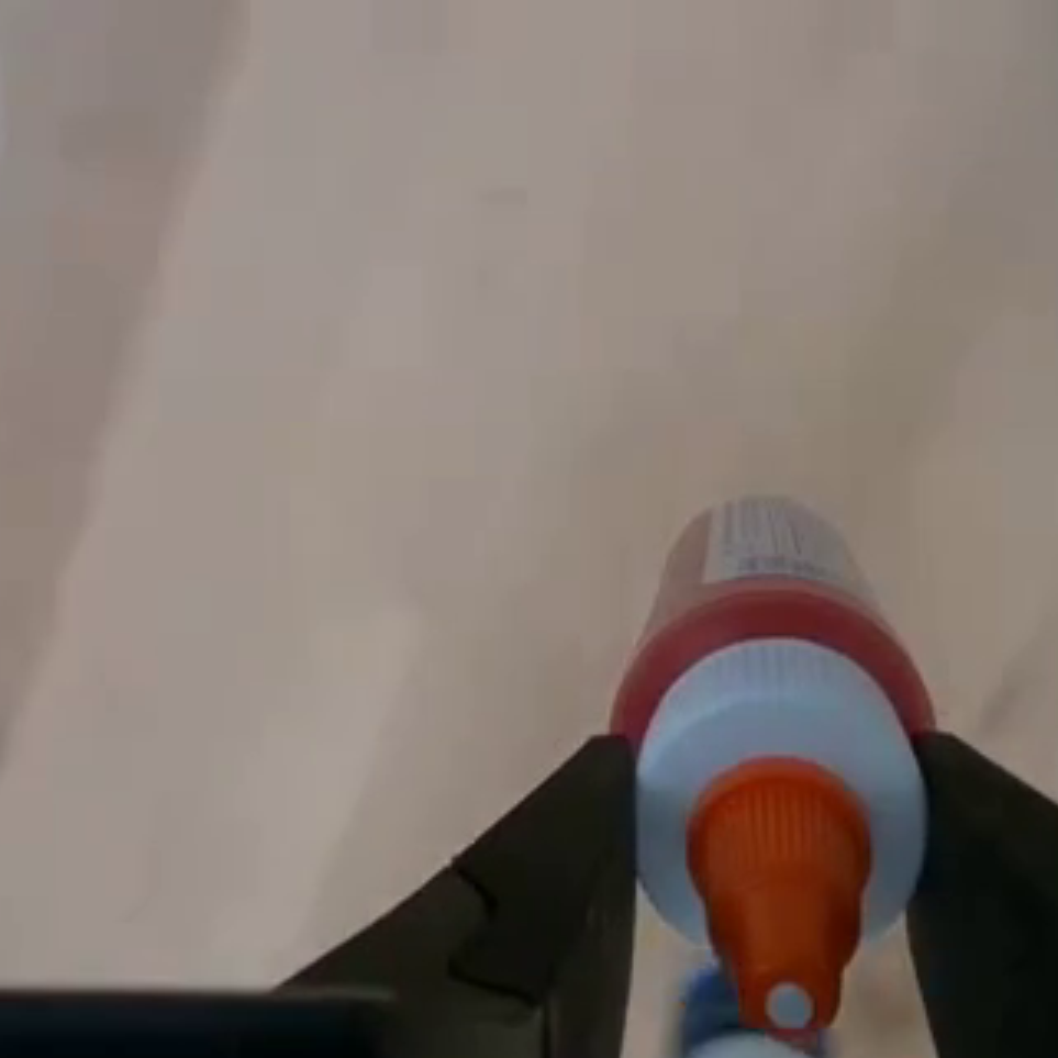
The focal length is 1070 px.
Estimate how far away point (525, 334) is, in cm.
25.8
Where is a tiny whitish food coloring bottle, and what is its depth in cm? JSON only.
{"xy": [776, 706], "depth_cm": 9.5}
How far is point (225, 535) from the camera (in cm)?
27.2
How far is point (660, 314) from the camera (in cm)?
25.6
